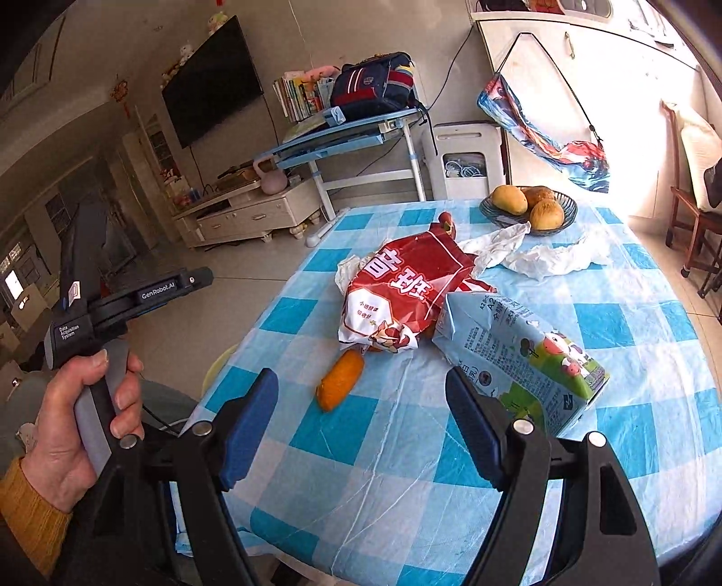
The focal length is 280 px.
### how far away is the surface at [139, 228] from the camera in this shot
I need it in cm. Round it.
Depth: 353 cm.

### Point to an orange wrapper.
[340, 380]

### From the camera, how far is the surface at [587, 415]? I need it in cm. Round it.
13 cm.

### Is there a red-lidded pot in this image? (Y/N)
N

